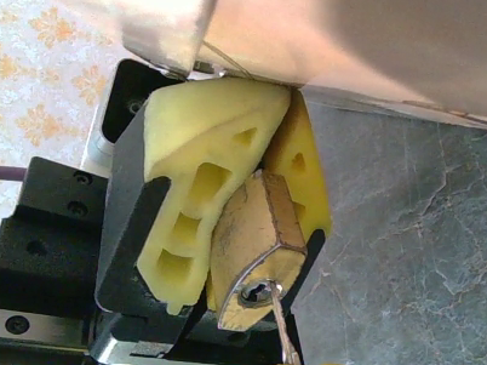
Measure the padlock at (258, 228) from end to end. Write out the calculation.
Real size ≈ 3.7 cm
Edges: (254, 323), (262, 170)
Size in pixels = √((262 - 254)² + (323 - 170)²) = 153 px
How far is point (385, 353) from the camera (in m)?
0.186
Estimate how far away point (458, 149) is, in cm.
15.9
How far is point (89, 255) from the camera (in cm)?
15.1
